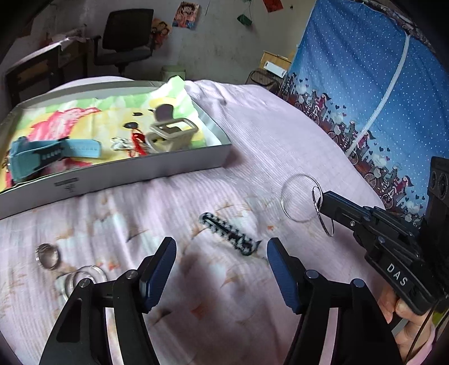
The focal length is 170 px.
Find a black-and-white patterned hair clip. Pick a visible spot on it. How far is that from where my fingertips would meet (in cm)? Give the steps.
Where the fingertips would meet: at (221, 240), depth ≈ 13.1 cm
Black-and-white patterned hair clip: at (228, 234), depth ≈ 15.0 cm
Ahead = object depth − fingertip depth = 15.0 − 13.1 = 1.9 cm
Right of the fingertips ≈ 0.6 cm
Down from the fingertips ≈ -0.1 cm
Straight-line distance = √(ahead² + right² + down²) = √(1.9² + 0.6² + (-0.1)²) = 2.0 cm
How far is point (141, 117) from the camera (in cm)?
22.8
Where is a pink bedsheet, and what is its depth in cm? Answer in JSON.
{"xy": [281, 135], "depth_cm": 34.6}
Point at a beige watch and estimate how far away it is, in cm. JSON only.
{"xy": [171, 135], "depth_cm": 17.0}
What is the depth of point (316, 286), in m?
0.06
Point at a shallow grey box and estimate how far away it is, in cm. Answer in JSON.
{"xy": [118, 171], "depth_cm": 13.0}
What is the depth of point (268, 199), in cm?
20.2
